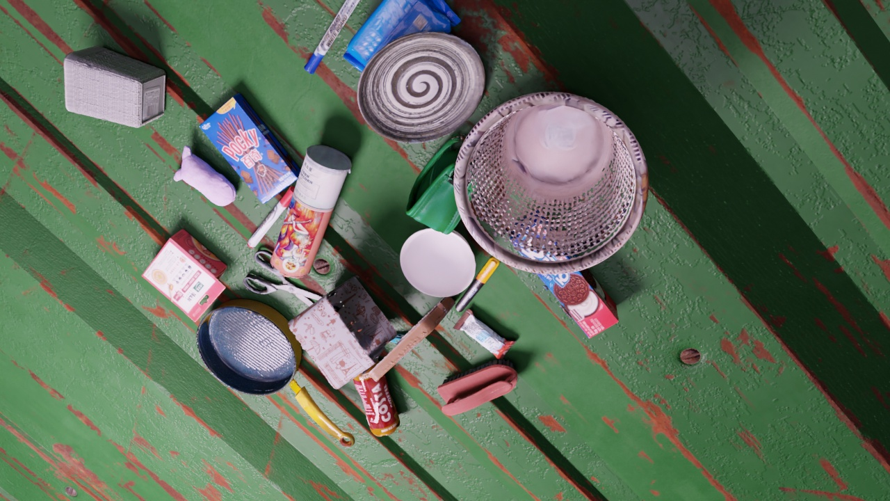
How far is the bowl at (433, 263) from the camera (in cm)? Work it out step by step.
Edge pixels: (399, 263), (475, 263)
True span across the view ≈ 11.9 cm
Span in the image = 475 - 399 = 76 px
Focal length ≈ 640 px
Distance from the camera = focal length * true span / span in the image = 640 * 11.9 / 76 = 100.2 cm
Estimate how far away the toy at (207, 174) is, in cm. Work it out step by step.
Edge pixels: (181, 157), (234, 200)
True span across the view ≈ 11.3 cm
Span in the image = sqrt((234 - 181)^2 + (200 - 157)^2) = 68 px
Distance from the camera = focal length * true span / span in the image = 640 * 11.3 / 68 = 106.4 cm
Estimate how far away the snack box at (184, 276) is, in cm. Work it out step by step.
Edge pixels: (159, 250), (216, 299)
True span across the view ≈ 13.4 cm
Span in the image = sqrt((216 - 159)^2 + (299 - 250)^2) = 75 px
Distance from the camera = focal length * true span / span in the image = 640 * 13.4 / 75 = 114.3 cm
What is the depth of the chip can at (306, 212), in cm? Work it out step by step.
Edge pixels: (333, 148), (290, 277)
True span across the view ≈ 21.6 cm
Span in the image = sqrt((333 - 290)^2 + (277 - 148)^2) = 136 px
Distance from the camera = focal length * true span / span in the image = 640 * 21.6 / 136 = 101.6 cm
